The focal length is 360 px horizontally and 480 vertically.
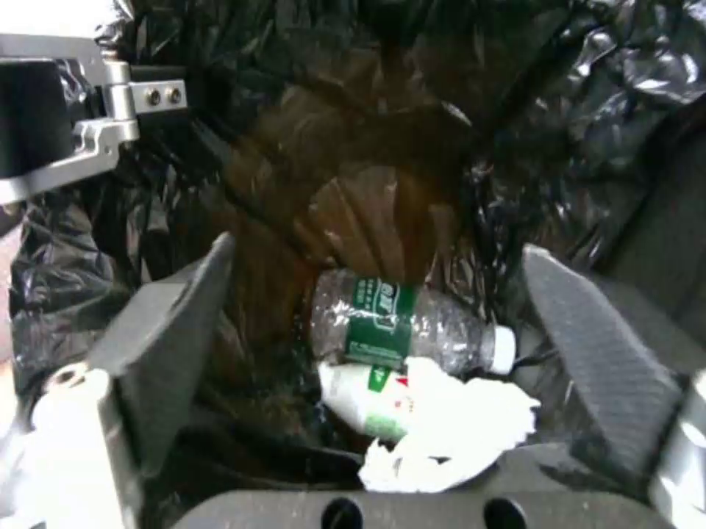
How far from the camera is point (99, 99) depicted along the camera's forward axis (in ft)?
0.527

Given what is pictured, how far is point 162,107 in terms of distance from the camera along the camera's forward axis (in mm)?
178

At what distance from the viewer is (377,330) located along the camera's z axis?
0.334 m

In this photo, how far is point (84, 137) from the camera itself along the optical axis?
0.153m

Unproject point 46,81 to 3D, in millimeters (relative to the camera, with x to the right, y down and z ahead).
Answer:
(-118, -53, 137)

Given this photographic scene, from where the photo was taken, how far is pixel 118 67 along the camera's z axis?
15.7cm

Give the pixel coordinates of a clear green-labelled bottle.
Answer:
(398, 328)

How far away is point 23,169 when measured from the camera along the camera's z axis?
0.437 ft

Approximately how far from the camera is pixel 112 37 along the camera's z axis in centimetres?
15.6

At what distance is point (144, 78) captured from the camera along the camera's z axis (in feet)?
0.568

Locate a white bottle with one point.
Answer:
(365, 405)
